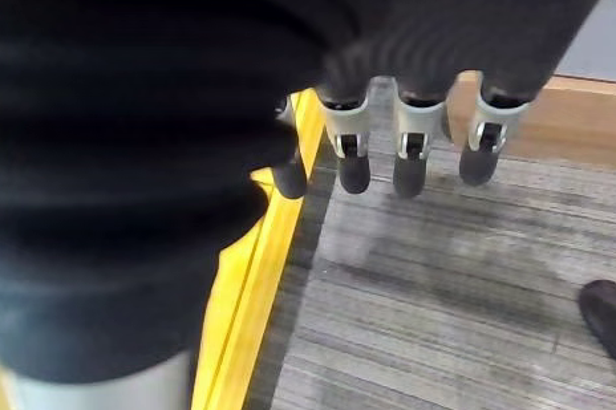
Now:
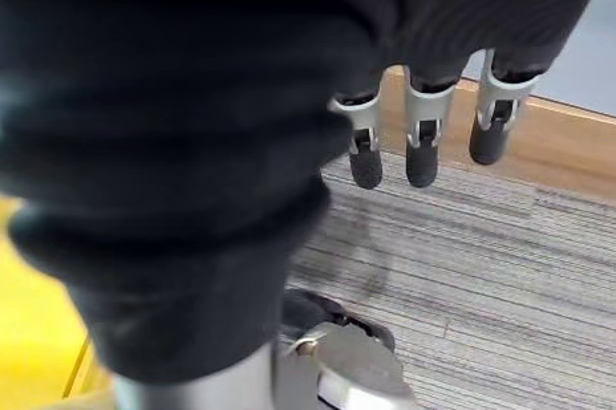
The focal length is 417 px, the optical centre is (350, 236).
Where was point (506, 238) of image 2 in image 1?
out of view
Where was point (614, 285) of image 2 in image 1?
out of view
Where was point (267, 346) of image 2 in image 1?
on the gripper
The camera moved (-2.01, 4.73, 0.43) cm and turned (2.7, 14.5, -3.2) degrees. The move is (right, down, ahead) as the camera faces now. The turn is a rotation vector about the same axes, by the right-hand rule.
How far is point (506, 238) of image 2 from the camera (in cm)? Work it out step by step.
Same point in image 1: out of view, so can't triangulate
Estimated depth ≈ 58.9 cm
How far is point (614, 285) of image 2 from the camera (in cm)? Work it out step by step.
Same point in image 1: out of view, so can't triangulate
Estimated depth ≈ 57.4 cm
